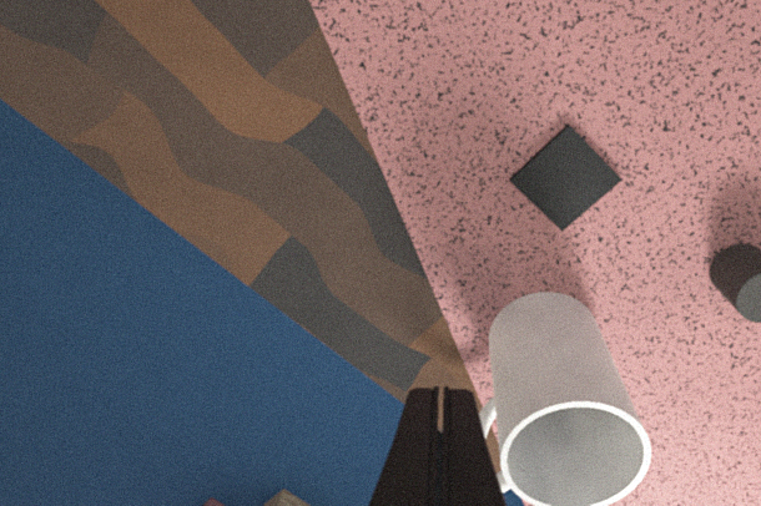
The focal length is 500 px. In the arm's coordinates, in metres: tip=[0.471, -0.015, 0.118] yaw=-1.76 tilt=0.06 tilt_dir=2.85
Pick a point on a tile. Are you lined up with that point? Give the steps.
Tile: pixel (565, 177)
Where the gripper would land: (450, 143)
Offset right in the image ~ 0.068 m
Offset up in the image ~ -0.016 m
Image right, in the arm's axes = (cos(yaw), sin(yaw)) = (cos(-1.76), sin(-1.76)) = (-0.188, -0.982)
Image up, in the arm's axes = (-sin(yaw), cos(yaw)) = (0.982, -0.188)
Move = offset right * image right + offset up * image up = 0.068 * (-0.188, -0.982) + (-0.016) * (0.982, -0.188) = (-0.028, -0.064) m
New position = tip + move = (0.471, -0.015) + (-0.028, -0.064) = (0.443, -0.079) m
Length of the move = sqrt((-0.028)**2 + (-0.064)**2) = 0.070 m
Lined up (within 0.02 m)? 0.070 >= 0.02, so no
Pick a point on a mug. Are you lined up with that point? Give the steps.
Mug: pixel (552, 374)
Where the gripper would land: (450, 143)
Offset right in the image ~ 0.057 m
Offset up in the image ~ -0.099 m
Image right, in the arm's axes = (cos(yaw), sin(yaw)) = (cos(-1.76), sin(-1.76)) = (-0.188, -0.982)
Image up, in the arm's axes = (-sin(yaw), cos(yaw)) = (0.982, -0.188)
Move = offset right * image right + offset up * image up = 0.057 * (-0.188, -0.982) + (-0.099) * (0.982, -0.188) = (-0.108, -0.037) m
New position = tip + move = (0.471, -0.015) + (-0.108, -0.037) = (0.363, -0.052) m
Length of the move = sqrt((-0.108)**2 + (-0.037)**2) = 0.114 m
Lined up (within 0.02 m)? 0.114 >= 0.02, so no
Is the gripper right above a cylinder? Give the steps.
Cylinder: pixel (754, 283)
Where the gripper would land: (450, 143)
Offset right in the image ~ 0.176 m
Offset up in the image ~ -0.066 m
Image right, in the arm's axes = (cos(yaw), sin(yaw)) = (cos(-1.76), sin(-1.76)) = (-0.188, -0.982)
Image up, in the arm's axes = (-sin(yaw), cos(yaw)) = (0.982, -0.188)
Move = offset right * image right + offset up * image up = 0.176 * (-0.188, -0.982) + (-0.066) * (0.982, -0.188) = (-0.098, -0.160) m
New position = tip + move = (0.471, -0.015) + (-0.098, -0.160) = (0.373, -0.175) m
Length of the move = sqrt((-0.098)**2 + (-0.160)**2) = 0.188 m
Lined up (within 0.02 m)? 0.188 >= 0.02, so no
